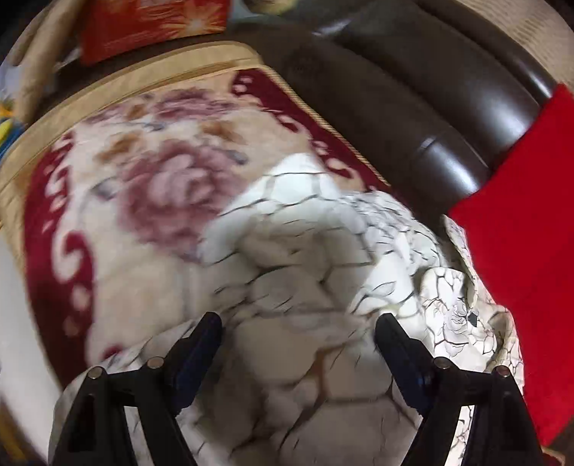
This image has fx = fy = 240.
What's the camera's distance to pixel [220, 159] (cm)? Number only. 23.1
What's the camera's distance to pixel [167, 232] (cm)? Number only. 16.9
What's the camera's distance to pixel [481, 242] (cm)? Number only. 27.3
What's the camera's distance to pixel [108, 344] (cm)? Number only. 11.3
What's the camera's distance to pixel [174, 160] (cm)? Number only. 21.3
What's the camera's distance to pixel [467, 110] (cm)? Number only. 28.9
